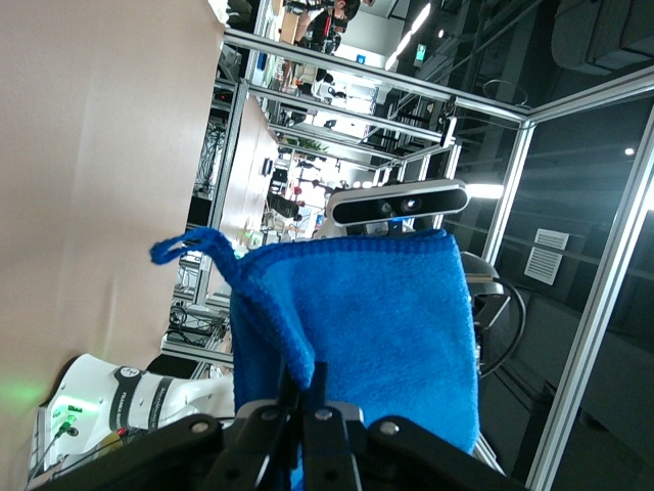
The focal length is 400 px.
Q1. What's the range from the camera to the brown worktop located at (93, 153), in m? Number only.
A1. 0.740

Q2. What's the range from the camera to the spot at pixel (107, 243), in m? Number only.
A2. 0.875

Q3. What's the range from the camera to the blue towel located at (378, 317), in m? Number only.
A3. 0.162

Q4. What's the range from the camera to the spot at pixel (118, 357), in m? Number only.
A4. 1.082

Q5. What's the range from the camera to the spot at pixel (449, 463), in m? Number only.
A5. 0.096

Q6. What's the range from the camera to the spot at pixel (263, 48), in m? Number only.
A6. 1.302

